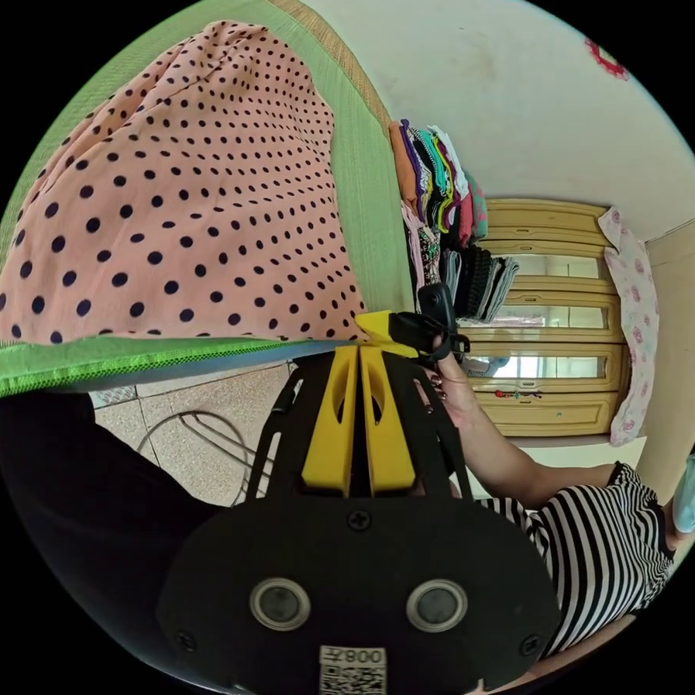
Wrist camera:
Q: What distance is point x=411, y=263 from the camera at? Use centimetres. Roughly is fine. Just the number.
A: 105
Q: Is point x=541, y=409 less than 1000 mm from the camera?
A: no
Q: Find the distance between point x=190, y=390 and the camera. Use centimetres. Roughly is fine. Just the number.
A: 87
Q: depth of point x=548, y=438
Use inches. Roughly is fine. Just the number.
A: 70
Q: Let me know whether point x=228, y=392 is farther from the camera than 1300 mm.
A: no
